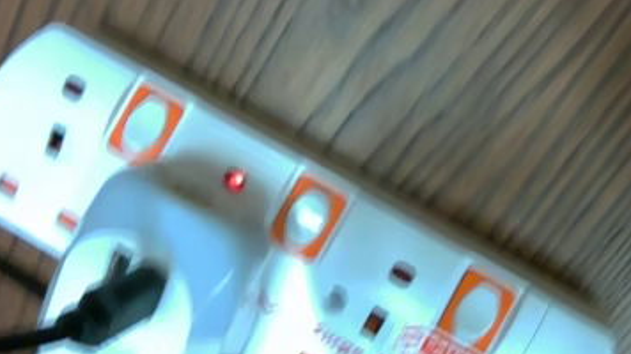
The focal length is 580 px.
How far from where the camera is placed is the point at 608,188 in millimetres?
158

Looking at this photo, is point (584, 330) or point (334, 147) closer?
point (584, 330)

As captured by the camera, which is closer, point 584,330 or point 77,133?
point 584,330

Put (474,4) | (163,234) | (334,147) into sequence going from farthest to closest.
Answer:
(334,147) > (474,4) > (163,234)

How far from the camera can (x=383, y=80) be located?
173 mm

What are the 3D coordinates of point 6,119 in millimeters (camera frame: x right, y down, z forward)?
(-90, -17, 185)

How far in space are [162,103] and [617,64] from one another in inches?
5.11

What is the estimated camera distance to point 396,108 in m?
0.173

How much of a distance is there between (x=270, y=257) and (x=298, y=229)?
12mm

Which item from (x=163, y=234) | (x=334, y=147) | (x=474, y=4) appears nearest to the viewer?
(x=163, y=234)

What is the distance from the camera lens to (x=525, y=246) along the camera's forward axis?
0.169 m

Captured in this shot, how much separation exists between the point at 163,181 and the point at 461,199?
0.085 m

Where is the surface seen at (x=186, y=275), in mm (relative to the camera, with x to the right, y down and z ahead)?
(-29, 23, 137)

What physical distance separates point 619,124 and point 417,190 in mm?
62

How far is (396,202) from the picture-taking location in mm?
168

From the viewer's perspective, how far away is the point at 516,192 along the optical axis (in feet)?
0.546

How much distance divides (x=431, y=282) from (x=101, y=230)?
3.31 inches

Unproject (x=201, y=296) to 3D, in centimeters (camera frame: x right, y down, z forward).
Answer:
(-2.6, 2.8, 13.8)

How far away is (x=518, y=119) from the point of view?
16.2cm

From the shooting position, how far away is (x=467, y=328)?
15.4 centimetres

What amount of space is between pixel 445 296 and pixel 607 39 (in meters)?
0.084

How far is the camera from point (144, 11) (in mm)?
193

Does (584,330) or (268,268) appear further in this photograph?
(268,268)
